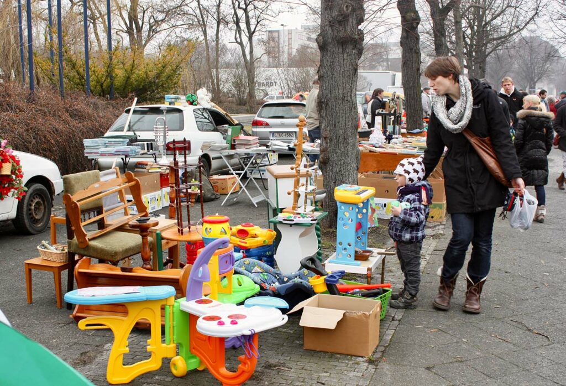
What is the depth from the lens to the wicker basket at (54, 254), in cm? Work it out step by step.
Edges: (39, 253), (67, 257)
Physical span parallel to the image plane: about 25.4 cm
Span in pixels = sqrt((67 - 39)^2 + (257 - 253)^2) = 28 px
Focal length: about 600 px
Depth = focal length * physical span / span in pixels = 600 * 25.4 / 28 = 544.3 cm
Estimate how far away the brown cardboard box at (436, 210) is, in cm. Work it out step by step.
Edges: (436, 201), (436, 222)
Physical span parallel to the image plane: about 30.0 cm
Span in pixels = 222 - 201 = 21 px
Depth = focal length * physical span / span in pixels = 600 * 30.0 / 21 = 857.1 cm
